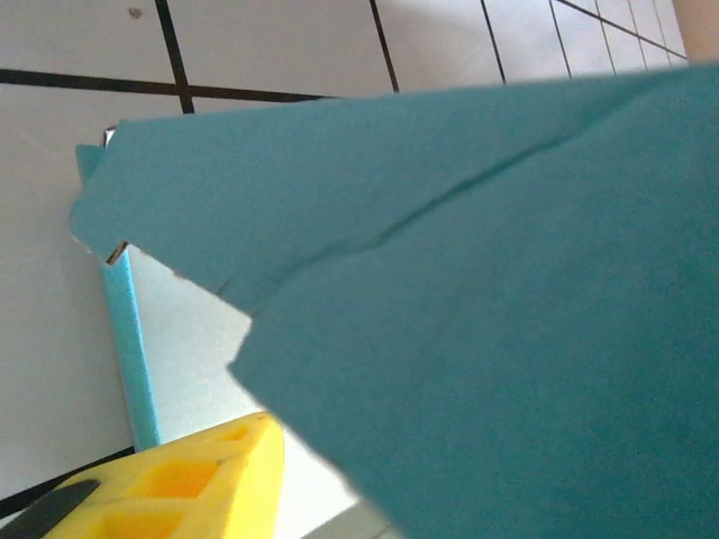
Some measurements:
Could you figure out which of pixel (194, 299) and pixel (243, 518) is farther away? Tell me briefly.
Looks like pixel (194, 299).
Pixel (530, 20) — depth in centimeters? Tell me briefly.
Somewhere near 30.5 cm.
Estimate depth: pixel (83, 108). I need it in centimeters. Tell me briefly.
Somewhere near 12.0 cm.
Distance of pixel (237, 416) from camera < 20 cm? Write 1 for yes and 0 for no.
1
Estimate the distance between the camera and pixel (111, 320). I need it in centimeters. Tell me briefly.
Depth: 11.6 cm.
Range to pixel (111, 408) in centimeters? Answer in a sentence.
It's roughly 11.2 cm from the lens.
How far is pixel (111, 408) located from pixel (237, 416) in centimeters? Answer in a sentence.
I get 3.4 cm.
